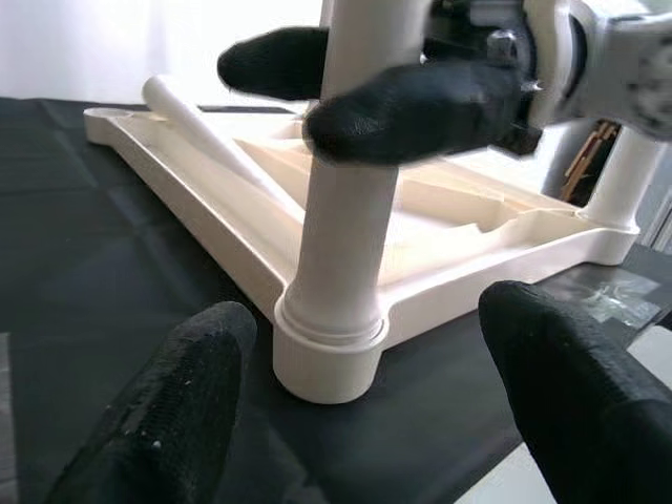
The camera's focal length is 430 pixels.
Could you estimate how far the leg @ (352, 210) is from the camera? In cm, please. 16.0 cm.
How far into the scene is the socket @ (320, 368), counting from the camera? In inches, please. 7.4 in.
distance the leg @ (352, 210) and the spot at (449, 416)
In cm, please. 11.9 cm.
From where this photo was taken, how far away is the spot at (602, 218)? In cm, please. 42.4 cm.
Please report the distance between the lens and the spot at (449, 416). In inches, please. 8.3 in.
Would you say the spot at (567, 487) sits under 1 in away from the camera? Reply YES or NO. NO.
